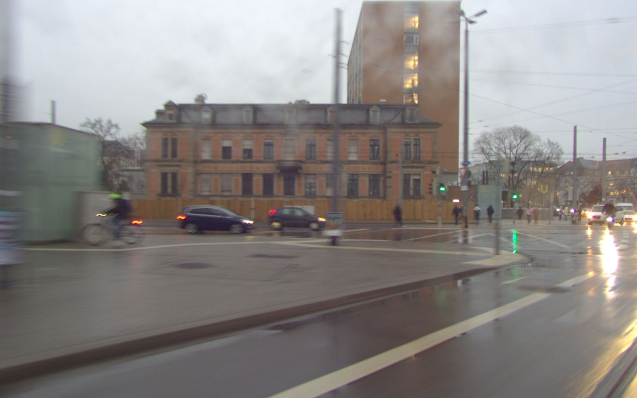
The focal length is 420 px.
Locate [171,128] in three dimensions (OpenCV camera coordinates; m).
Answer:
(-17.99, -8.30, 51.11)

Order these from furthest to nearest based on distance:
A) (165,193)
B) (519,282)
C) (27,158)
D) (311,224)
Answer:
(165,193), (311,224), (27,158), (519,282)

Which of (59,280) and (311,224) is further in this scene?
(311,224)

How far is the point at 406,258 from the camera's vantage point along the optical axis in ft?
39.7

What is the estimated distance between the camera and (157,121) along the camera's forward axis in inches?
2006

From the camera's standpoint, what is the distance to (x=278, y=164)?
50667 mm

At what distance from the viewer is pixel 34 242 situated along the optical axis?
14.3 meters

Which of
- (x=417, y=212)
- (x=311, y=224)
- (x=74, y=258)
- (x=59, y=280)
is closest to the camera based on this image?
(x=59, y=280)

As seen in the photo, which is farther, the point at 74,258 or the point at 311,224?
the point at 311,224

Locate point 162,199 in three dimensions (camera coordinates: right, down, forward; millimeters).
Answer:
(-17028, 10, 45639)

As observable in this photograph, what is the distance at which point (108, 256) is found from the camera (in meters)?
10.8

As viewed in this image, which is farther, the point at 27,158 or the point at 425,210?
the point at 425,210

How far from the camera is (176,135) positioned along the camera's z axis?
5116 cm

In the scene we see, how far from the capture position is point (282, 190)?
51.9 m

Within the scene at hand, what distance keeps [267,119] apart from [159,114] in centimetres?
1454

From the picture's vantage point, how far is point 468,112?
29.4 m

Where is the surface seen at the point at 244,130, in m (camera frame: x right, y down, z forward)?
(-9.13, -8.12, 51.95)

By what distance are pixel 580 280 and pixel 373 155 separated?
49.6m

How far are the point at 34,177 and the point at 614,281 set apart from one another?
17.0m

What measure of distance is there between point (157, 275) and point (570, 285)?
808cm

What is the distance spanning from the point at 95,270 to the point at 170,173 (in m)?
45.2

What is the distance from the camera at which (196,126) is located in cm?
5181

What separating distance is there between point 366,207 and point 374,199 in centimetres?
119
